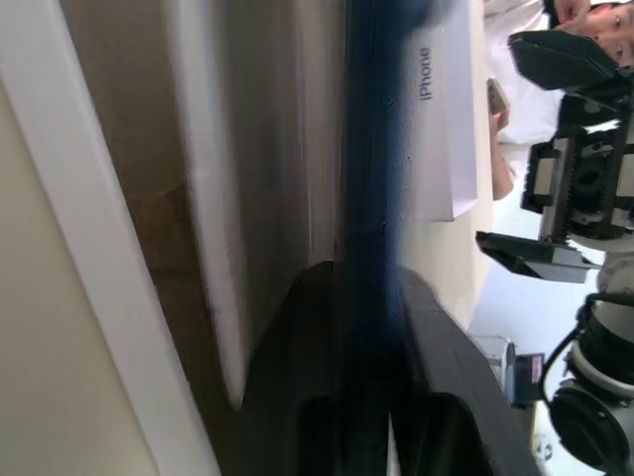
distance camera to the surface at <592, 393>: 0.286 metres
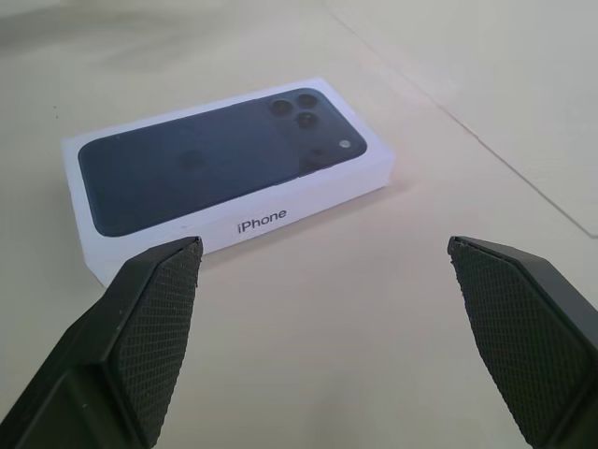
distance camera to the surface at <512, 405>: 0.073 metres
